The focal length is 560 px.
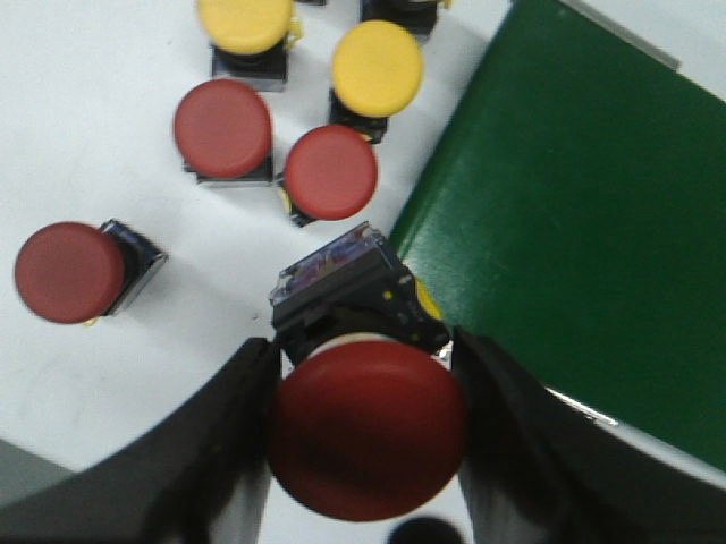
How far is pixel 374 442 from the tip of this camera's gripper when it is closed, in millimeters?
14

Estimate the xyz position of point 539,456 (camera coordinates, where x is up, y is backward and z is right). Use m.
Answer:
(-0.026, -0.070, 0.022)

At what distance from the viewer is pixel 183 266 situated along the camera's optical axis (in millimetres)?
291

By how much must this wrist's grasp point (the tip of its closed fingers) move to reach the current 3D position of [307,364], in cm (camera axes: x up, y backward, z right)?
(1.2, 1.3, -1.0)

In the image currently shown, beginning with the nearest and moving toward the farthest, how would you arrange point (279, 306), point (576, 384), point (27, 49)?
point (279, 306) < point (576, 384) < point (27, 49)

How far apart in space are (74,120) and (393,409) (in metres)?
0.25

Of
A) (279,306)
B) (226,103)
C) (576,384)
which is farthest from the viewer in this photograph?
(576,384)

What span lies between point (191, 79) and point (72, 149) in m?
0.07

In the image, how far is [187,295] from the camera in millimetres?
292

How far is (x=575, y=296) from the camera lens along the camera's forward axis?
0.813 feet

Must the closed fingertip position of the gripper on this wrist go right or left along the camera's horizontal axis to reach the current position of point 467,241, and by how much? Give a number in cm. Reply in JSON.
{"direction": "right", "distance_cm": 4.5}

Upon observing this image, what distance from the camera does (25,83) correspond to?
0.918 ft

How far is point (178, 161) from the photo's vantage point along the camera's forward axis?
0.953 ft

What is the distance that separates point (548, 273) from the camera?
0.806ft

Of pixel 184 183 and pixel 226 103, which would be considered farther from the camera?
pixel 184 183

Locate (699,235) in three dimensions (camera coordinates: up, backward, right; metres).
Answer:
(0.006, -0.257, 0.152)

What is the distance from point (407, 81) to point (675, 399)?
0.609 ft

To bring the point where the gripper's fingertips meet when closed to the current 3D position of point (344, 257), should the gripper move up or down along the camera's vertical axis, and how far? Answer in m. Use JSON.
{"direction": "up", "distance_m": 0.031}

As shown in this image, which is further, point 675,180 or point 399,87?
point 675,180

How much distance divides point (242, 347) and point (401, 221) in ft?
0.47

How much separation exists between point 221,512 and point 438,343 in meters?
0.08

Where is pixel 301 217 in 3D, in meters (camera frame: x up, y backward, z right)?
(0.015, -0.260, -0.029)

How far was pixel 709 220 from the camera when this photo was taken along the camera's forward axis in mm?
257

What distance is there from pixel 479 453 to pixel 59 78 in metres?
0.28

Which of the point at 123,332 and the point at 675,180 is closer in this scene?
the point at 675,180

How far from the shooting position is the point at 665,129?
0.833ft

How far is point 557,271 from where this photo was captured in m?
0.25
